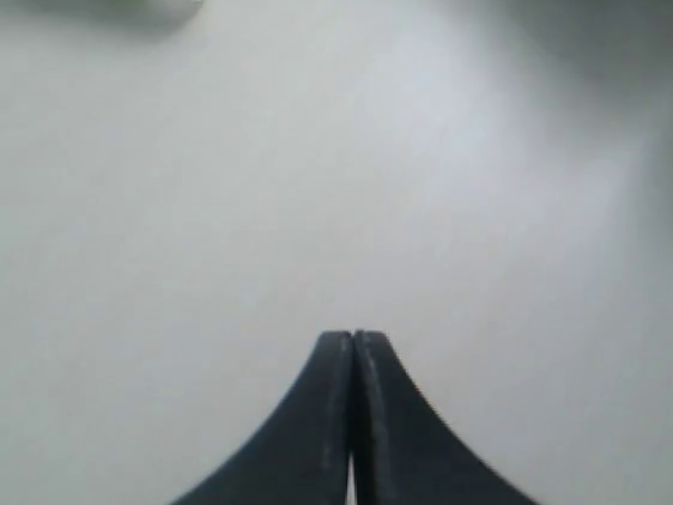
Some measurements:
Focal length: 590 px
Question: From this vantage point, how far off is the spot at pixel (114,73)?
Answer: roughly 41.7 centimetres

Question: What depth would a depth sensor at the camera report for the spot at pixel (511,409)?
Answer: roughly 37.7 centimetres

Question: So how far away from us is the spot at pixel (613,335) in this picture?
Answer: roughly 40.5 centimetres

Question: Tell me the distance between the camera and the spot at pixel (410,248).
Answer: roughly 40.5 centimetres

